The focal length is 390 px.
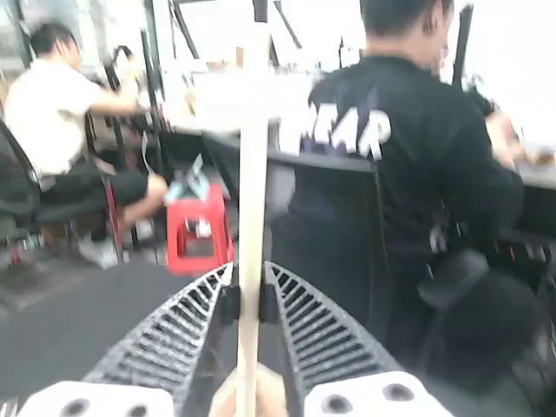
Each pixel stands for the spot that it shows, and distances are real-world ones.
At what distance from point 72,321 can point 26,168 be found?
1.043m

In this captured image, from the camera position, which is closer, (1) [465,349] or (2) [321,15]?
(1) [465,349]

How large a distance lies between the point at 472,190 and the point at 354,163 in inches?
7.37

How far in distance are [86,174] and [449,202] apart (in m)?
1.283

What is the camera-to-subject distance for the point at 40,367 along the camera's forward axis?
486 mm

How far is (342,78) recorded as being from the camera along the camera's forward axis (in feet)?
2.244

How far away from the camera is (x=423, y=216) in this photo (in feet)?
2.176

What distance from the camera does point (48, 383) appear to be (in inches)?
18.27

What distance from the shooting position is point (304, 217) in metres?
0.729

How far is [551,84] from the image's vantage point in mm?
1357

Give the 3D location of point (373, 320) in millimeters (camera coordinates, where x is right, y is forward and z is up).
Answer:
(185, 728, -216)

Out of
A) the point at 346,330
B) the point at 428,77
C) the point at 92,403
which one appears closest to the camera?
the point at 92,403

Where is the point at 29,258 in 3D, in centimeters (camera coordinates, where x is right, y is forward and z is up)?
(-97.4, 158.7, -22.3)

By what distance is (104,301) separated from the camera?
0.593m

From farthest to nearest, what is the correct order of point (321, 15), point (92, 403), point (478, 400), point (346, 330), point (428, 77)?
point (321, 15), point (428, 77), point (478, 400), point (346, 330), point (92, 403)

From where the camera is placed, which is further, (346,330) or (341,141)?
(341,141)

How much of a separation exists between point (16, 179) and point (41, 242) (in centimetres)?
38.6

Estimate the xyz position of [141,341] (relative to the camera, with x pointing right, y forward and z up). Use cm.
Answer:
(-3.0, 8.9, -3.1)

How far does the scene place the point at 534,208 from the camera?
3.016ft

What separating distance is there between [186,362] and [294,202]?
0.656 meters

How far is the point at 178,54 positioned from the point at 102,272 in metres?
1.885

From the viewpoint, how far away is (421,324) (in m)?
0.741

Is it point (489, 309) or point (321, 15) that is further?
point (321, 15)
